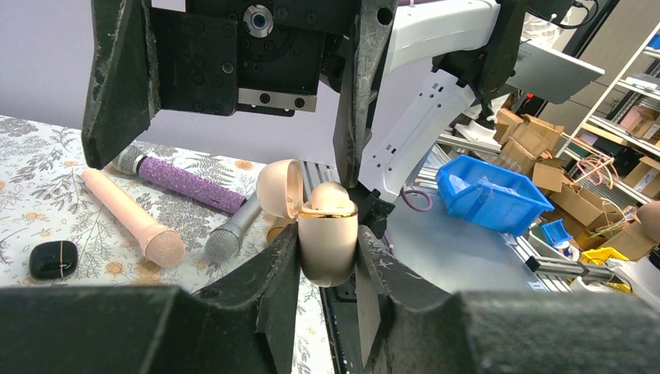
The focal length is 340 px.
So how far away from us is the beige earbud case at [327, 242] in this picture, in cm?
approx. 11.6 cm
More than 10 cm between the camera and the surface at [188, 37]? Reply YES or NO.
YES
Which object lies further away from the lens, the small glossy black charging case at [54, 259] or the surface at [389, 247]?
the surface at [389, 247]
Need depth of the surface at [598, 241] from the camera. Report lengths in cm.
approx. 298.8 cm
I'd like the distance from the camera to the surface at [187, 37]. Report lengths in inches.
approx. 6.5 in
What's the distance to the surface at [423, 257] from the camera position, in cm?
approx. 66.6 cm
